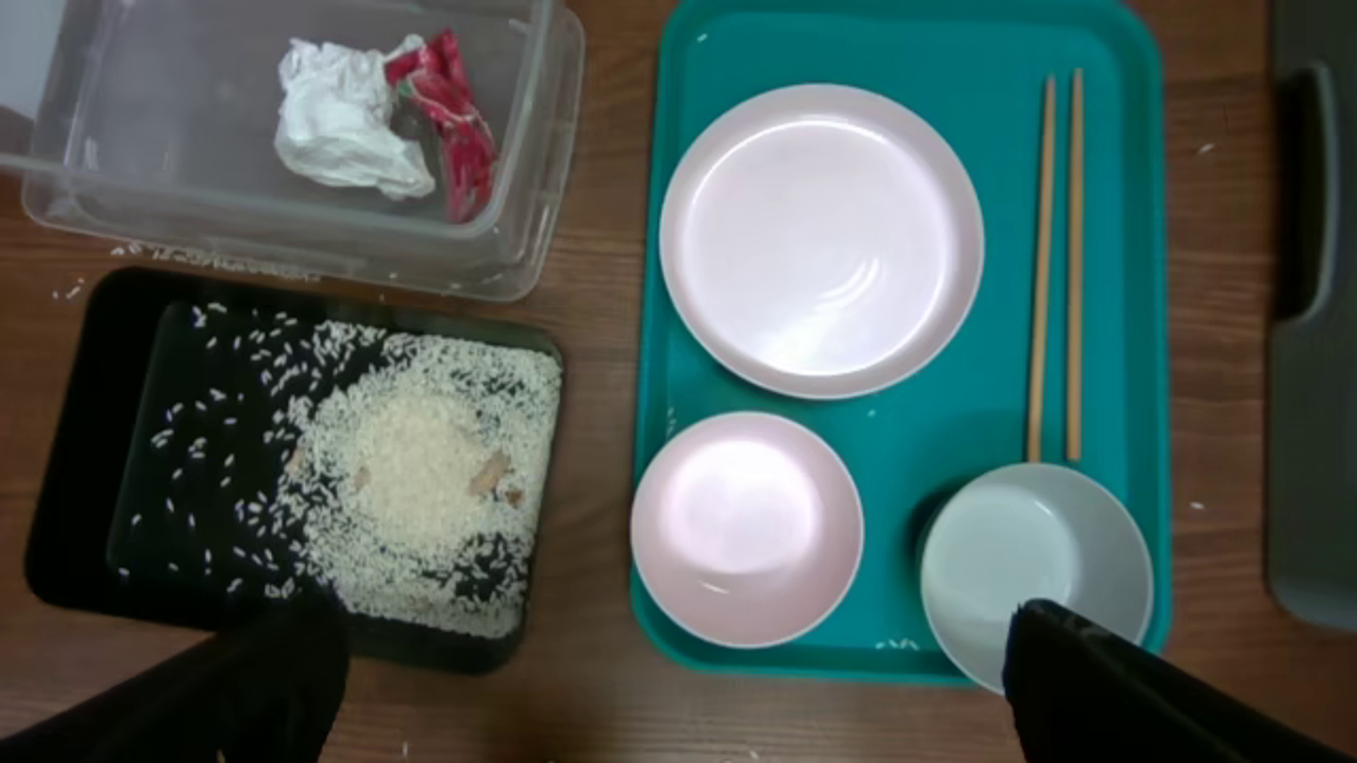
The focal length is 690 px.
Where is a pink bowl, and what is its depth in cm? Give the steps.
Pixel: (747, 526)
Endpoints: (746, 412), (746, 647)
Apparent size = 647 - 412 = 235 px
Physical size ≈ 12.2 cm
Depth = focal length * physical size / apparent size = 690 * 12.2 / 235 = 35.8 cm
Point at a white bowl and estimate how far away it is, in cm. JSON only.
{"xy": [1037, 577], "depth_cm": 39.1}
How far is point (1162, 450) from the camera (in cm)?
38.9
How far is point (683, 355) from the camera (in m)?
0.409
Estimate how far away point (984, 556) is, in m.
0.392
